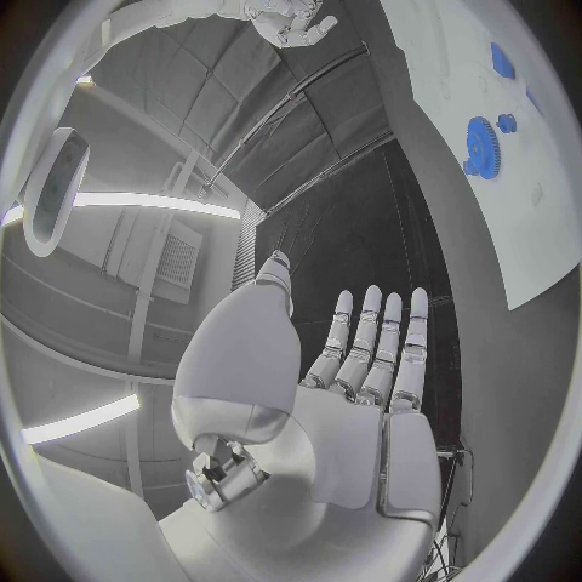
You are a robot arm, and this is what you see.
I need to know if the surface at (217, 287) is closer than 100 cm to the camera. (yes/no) no
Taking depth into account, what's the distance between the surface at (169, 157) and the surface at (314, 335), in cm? around 305.6 cm
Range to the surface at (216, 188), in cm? around 243.7 cm
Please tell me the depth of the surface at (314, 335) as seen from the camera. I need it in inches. around 34.3 in
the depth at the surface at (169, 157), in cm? around 186.5 cm
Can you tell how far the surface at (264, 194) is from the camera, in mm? around 1353 mm
